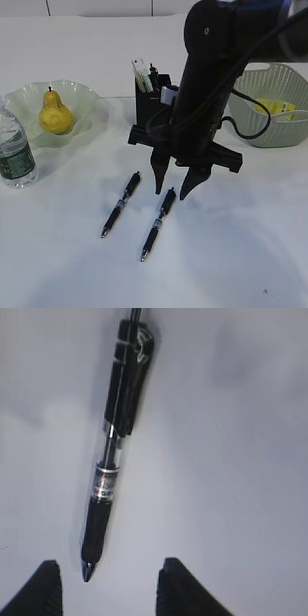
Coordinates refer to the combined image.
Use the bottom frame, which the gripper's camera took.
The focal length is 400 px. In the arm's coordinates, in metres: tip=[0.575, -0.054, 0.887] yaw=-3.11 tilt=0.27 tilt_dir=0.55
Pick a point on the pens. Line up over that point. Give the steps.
Pens: at (109, 463)
Spot straight below the gripper: (145, 448)
Gap right in the image ≈ -0.016 m
Gap up in the image ≈ -0.004 m
Image right, in the arm's axes = (cos(yaw), sin(yaw)) = (cos(-3.11), sin(-3.11)) = (-1.000, -0.032)
Image up, in the arm's axes = (-sin(yaw), cos(yaw)) = (0.032, -1.000)
Move = gap right × image right + gap up × image up = -0.016 × (-1.000, -0.032) + (-0.004) × (0.032, -1.000) = (0.016, 0.005) m
New position = tip + move = (0.575, -0.054) + (0.016, 0.005) = (0.591, -0.049) m
Distance to move = √(0.016² + 0.005²) = 0.017 m
Lined up before moving (within 0.02 m)? 0.017 < 0.02, so yes
